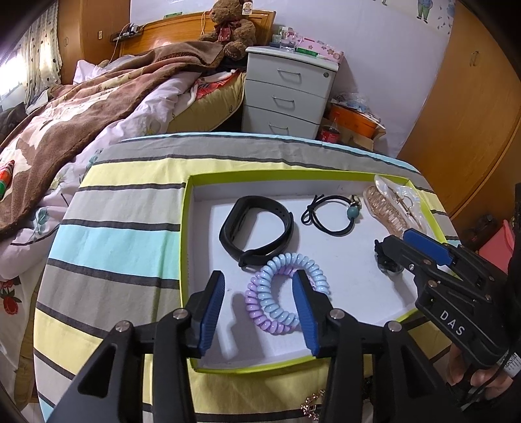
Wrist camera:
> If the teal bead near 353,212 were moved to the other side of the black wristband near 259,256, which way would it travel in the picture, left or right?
left
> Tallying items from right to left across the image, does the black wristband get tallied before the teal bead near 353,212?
no
